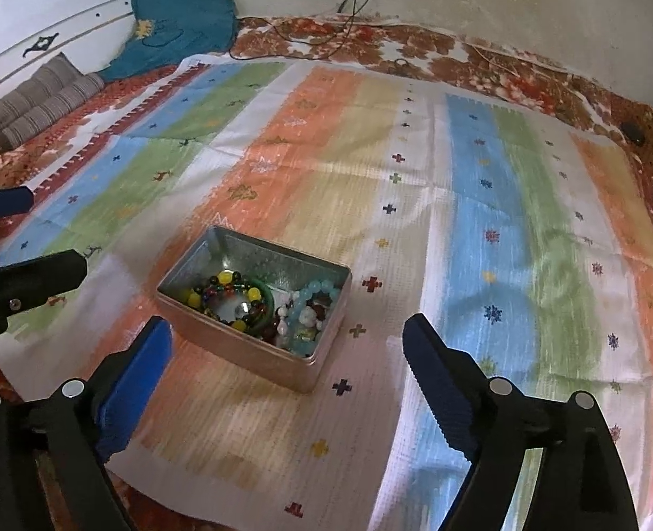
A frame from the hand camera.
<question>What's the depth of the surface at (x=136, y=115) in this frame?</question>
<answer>Depth: 22.1 in.</answer>
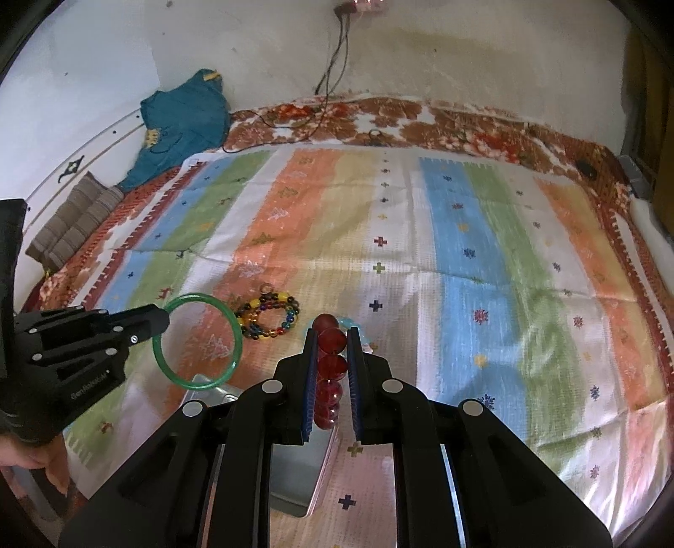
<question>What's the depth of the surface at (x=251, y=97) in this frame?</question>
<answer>Depth: 33.1 in.</answer>
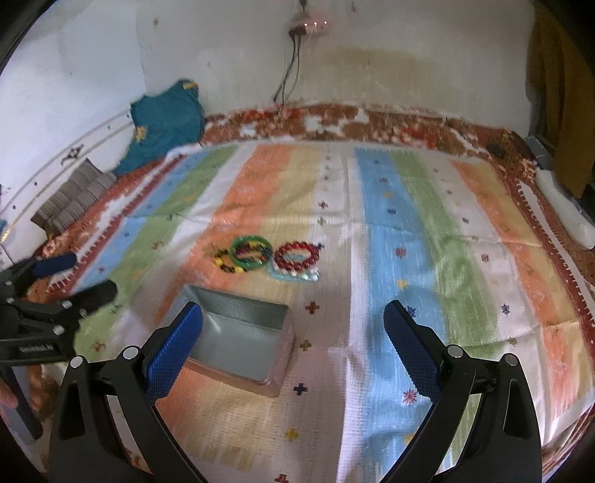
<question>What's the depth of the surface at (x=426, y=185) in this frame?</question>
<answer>Depth: 19.9 in.</answer>
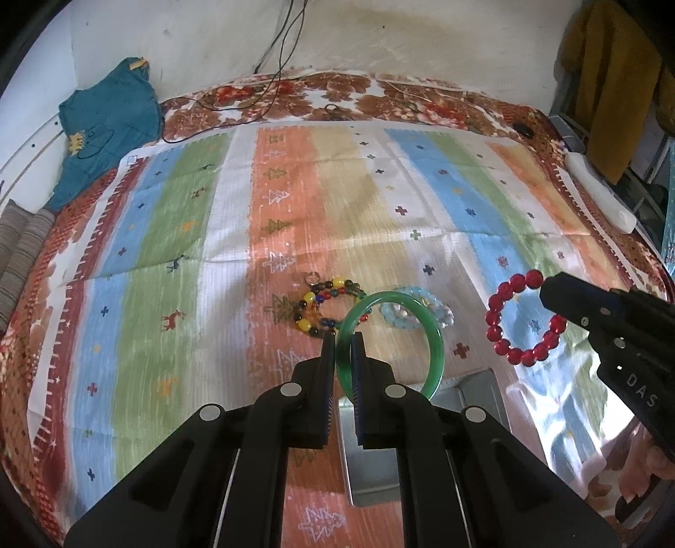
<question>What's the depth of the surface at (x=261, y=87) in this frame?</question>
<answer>Depth: 26.0 in.</answer>
